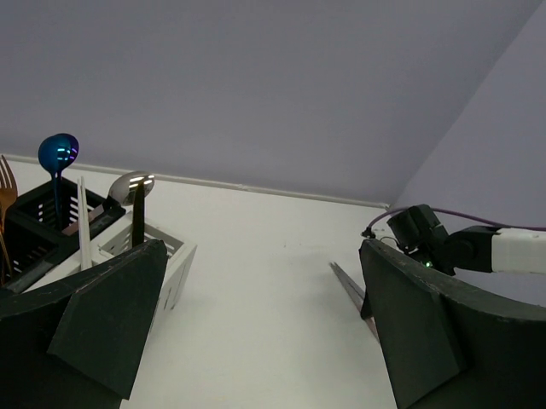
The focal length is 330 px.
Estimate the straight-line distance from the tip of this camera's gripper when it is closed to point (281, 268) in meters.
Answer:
0.546

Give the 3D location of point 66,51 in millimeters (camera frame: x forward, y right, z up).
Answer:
(583, -368, 279)

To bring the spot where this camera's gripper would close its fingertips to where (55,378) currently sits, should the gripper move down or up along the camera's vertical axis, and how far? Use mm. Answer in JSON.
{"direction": "down", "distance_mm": 22}

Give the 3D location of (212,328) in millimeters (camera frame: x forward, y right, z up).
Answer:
(519, -99, -186)

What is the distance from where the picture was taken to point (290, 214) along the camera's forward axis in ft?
2.820

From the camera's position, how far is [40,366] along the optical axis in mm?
70

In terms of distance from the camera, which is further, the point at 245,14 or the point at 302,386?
the point at 245,14

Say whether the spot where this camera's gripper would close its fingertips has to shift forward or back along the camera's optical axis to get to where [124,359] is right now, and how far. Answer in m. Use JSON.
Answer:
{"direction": "back", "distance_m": 0.042}

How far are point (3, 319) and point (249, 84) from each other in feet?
2.369

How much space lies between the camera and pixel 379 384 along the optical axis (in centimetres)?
55.3

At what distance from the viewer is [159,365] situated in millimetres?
446

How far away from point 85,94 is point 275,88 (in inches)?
15.19

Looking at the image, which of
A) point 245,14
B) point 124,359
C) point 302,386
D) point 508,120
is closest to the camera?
point 124,359

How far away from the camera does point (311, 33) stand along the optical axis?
68.8 cm

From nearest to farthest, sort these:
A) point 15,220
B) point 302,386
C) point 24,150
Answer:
point 15,220 < point 302,386 < point 24,150

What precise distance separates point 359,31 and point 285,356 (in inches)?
26.25

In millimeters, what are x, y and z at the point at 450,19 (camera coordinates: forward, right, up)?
(757, 400, 436)

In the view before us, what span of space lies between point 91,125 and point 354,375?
69.0 centimetres

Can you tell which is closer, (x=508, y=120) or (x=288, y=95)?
(x=288, y=95)

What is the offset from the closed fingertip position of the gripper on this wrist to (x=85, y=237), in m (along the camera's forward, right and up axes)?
(0.226, -0.209, -0.016)

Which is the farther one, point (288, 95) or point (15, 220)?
point (288, 95)

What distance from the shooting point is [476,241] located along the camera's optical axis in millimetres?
471

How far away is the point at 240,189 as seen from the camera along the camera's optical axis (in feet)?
2.850

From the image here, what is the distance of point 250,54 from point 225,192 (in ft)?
1.050

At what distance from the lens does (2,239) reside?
37.0 centimetres

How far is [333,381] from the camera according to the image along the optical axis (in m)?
0.527
